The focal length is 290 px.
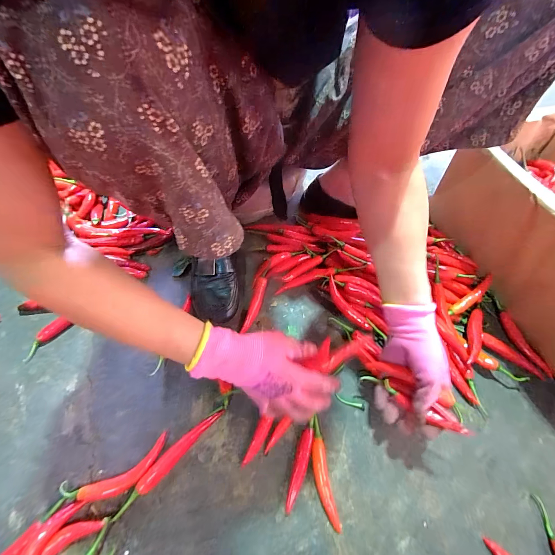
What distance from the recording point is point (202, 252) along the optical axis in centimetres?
26.0

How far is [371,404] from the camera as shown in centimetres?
45.7

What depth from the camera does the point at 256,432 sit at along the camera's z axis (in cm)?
42.1

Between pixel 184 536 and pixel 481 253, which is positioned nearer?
pixel 184 536

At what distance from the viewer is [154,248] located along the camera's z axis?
56.1cm

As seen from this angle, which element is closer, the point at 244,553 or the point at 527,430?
the point at 244,553

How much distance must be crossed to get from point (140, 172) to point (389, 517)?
0.506 m

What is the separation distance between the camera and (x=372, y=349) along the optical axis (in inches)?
19.36

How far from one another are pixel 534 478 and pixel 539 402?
0.121m

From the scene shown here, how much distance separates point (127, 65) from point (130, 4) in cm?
2.6

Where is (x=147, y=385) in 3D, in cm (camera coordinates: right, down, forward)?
(-20.0, 16.6, 44.0)

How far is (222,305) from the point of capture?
497 millimetres

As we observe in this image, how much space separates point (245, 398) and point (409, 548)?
0.932 feet

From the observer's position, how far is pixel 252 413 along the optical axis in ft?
1.426

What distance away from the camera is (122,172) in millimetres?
199

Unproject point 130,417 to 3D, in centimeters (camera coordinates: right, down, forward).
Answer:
(-21.5, 20.5, 42.0)

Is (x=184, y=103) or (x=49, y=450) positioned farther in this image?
(x=49, y=450)

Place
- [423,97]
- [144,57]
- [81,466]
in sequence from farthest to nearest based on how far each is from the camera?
[81,466] → [423,97] → [144,57]

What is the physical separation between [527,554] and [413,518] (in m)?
0.149

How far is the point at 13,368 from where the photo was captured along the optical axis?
0.448m

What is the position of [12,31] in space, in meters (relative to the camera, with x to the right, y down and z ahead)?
(-0.130, -0.120, 0.141)

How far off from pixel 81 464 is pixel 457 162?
2.687ft

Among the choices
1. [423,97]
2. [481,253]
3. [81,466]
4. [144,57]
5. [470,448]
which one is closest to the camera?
[144,57]
